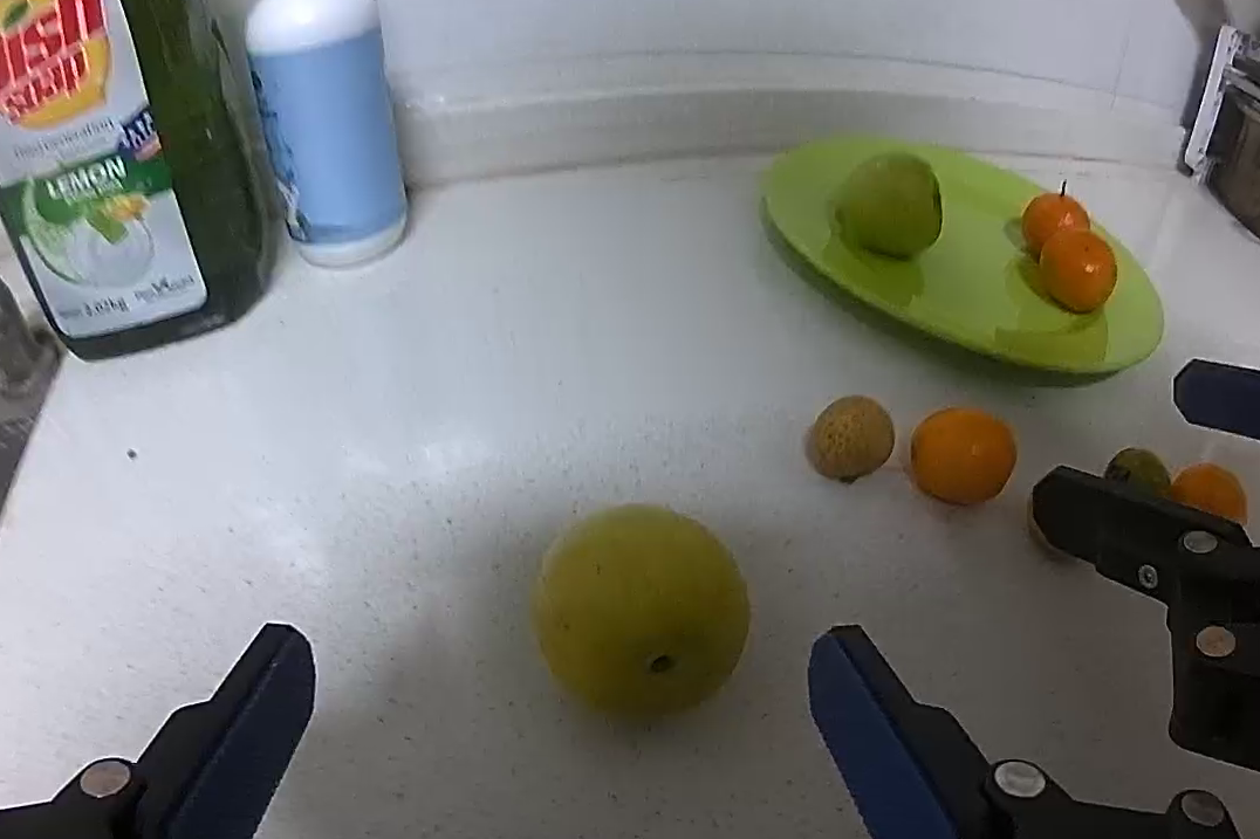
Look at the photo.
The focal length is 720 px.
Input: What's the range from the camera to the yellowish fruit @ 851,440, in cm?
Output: I'd say 21.3 cm.
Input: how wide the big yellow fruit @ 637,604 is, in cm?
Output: The big yellow fruit @ 637,604: about 4.7 cm.
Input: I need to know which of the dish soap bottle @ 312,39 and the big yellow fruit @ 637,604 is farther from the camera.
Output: The dish soap bottle is further.
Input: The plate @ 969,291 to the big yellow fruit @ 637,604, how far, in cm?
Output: They're about 25.7 cm apart.
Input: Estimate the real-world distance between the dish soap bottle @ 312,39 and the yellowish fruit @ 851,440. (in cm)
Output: roughly 25.4 cm
